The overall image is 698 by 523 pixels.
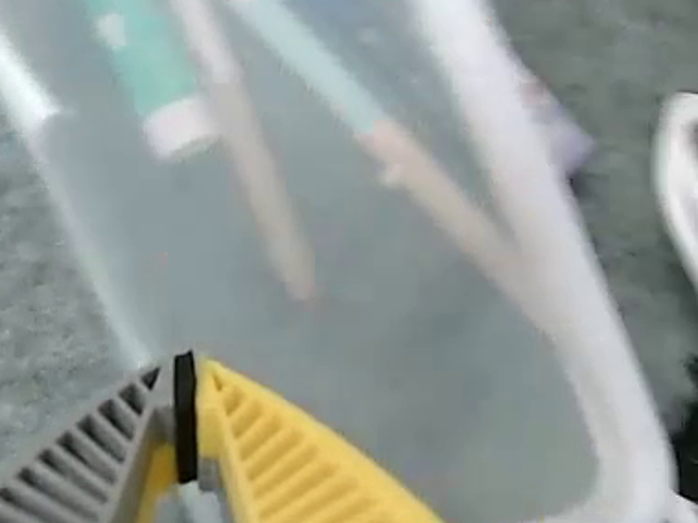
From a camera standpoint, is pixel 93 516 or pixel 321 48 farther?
pixel 321 48

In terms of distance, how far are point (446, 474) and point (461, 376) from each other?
2.7 cm

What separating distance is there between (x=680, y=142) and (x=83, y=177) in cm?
17.4

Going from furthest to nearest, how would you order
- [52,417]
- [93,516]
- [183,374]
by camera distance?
1. [52,417]
2. [183,374]
3. [93,516]

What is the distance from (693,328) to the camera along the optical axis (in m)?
0.260

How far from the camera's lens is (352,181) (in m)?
0.239

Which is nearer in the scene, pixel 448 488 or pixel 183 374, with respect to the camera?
pixel 183 374

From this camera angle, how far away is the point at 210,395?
11.9cm

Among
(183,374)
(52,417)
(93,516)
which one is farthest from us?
(52,417)

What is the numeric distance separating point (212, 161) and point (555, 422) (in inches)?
4.79

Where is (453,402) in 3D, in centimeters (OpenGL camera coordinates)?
(2.9, -3.9, -24.2)

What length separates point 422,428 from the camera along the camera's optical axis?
0.240 m

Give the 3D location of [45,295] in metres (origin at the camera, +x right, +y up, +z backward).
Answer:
(-0.082, -0.009, -0.218)

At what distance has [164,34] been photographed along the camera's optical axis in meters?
0.229

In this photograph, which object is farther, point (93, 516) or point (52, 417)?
point (52, 417)

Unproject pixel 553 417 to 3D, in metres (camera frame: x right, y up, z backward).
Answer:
(0.057, -0.044, -0.248)

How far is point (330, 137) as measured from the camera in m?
0.238

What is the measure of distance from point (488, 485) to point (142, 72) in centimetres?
15.0

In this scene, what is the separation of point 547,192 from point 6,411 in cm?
16.0

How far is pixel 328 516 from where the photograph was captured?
3.79 inches

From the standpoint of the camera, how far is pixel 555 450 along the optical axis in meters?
0.248

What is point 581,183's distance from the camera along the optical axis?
255 mm

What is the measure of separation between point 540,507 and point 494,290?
62 mm
